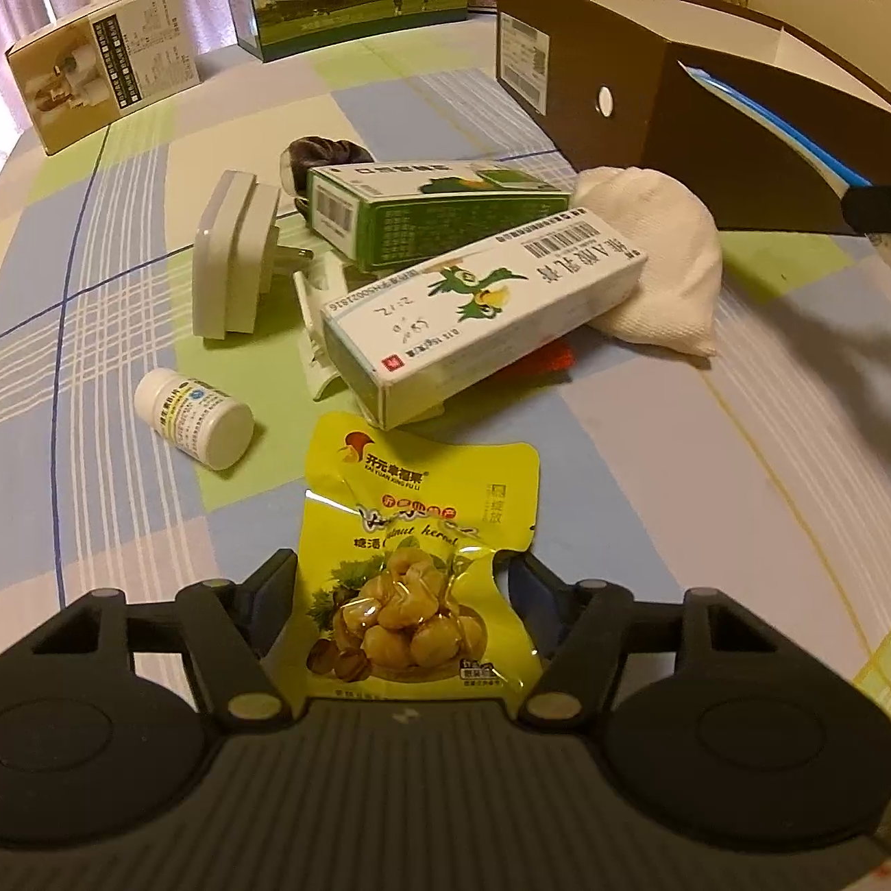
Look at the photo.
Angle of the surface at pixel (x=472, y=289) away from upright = 85°
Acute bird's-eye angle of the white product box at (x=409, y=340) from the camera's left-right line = 36°
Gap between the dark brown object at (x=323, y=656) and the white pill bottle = 7.7 centimetres
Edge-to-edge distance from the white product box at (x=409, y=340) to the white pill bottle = 3.9 centimetres
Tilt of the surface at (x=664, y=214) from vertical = 50°
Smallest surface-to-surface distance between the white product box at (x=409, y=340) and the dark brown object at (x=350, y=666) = 6.7 centimetres
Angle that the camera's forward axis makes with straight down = 29°
